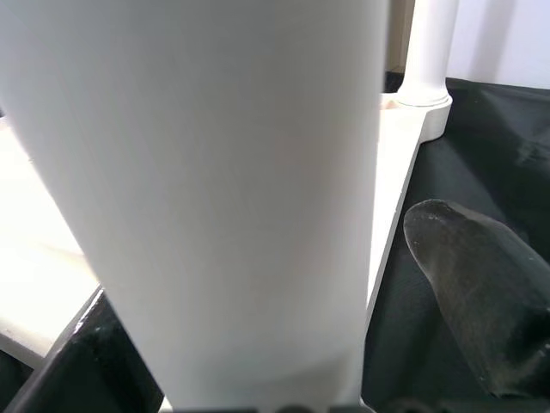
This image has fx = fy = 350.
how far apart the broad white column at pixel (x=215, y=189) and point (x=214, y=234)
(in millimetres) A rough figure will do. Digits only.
7
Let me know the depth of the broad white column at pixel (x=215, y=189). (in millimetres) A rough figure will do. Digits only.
48
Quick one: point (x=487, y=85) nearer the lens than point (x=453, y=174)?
no
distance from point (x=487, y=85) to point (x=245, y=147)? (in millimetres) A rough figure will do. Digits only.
493
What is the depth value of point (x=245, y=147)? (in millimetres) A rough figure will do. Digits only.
46
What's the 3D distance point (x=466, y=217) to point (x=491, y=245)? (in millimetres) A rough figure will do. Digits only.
11
